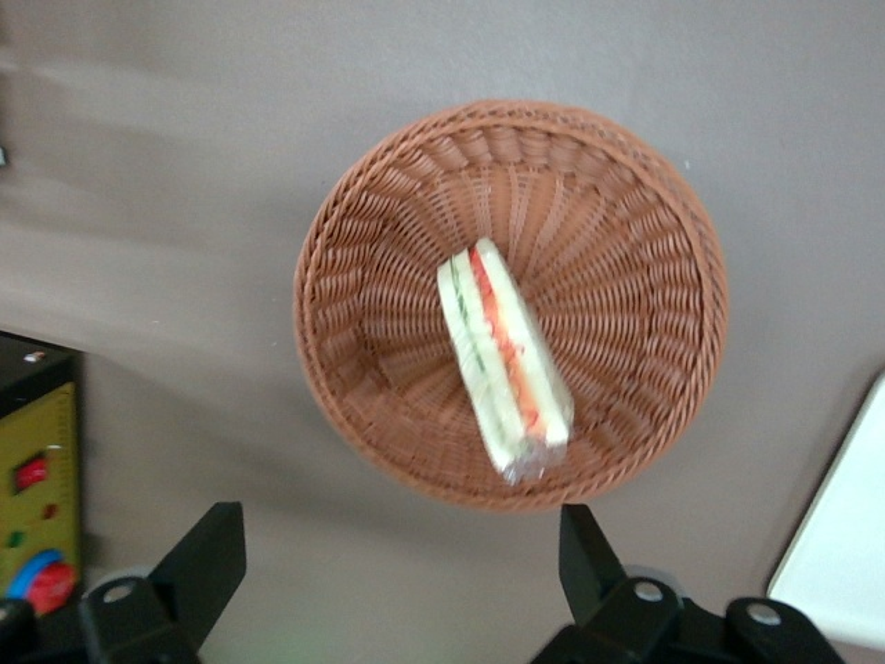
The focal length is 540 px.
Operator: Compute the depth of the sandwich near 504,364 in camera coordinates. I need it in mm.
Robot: Roughly 334 millimeters
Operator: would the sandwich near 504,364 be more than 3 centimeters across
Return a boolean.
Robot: True
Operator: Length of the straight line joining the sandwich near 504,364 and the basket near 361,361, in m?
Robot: Roughly 0.135 meters
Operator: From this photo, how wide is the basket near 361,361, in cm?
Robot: Roughly 28.8 centimeters
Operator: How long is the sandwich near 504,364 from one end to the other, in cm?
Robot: Roughly 15.4 centimeters
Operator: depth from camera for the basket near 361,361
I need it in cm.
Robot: Roughly 42.2 centimeters
